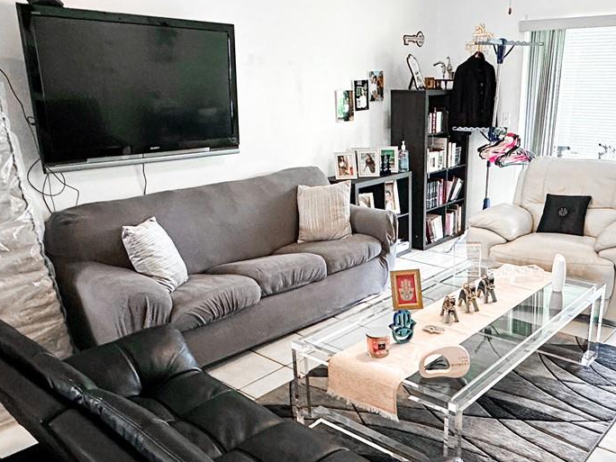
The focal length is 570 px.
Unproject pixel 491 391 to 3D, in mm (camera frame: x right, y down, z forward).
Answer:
(968, 841, 2787)

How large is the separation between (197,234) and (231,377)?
984 millimetres

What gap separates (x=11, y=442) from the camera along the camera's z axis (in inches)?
105

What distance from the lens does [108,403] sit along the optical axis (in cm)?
139

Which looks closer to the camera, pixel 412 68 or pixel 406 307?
pixel 406 307

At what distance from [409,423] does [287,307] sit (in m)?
1.15

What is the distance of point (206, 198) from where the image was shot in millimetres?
3799

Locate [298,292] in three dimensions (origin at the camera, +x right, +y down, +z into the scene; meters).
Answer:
(-0.03, 0.39, 3.49)

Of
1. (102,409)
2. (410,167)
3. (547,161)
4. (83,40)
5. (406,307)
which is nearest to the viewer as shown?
(102,409)

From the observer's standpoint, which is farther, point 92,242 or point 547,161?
point 547,161

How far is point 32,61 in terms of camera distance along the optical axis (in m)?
3.08

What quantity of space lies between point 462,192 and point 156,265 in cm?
358

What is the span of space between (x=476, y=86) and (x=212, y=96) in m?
2.61

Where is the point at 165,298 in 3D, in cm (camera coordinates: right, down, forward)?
(-67, 34, 287)

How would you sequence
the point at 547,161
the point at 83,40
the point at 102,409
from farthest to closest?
the point at 547,161 → the point at 83,40 → the point at 102,409

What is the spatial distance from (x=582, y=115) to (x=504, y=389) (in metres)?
3.40

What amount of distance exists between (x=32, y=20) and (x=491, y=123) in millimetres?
3798

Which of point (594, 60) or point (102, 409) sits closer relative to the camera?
point (102, 409)

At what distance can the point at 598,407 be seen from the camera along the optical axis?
254cm

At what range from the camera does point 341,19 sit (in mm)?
4822

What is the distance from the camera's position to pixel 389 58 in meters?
5.35

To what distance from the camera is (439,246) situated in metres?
5.44

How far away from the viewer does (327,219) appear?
4066 millimetres
